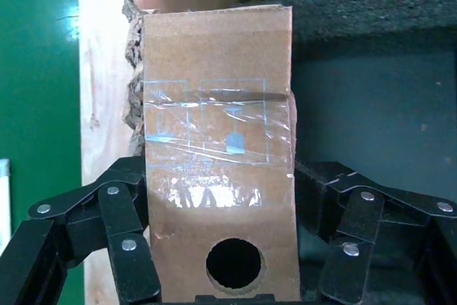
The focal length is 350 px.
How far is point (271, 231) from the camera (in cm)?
12.9
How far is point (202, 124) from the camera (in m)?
0.131
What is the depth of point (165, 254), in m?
0.133
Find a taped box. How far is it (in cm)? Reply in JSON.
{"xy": [219, 83], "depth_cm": 13.0}
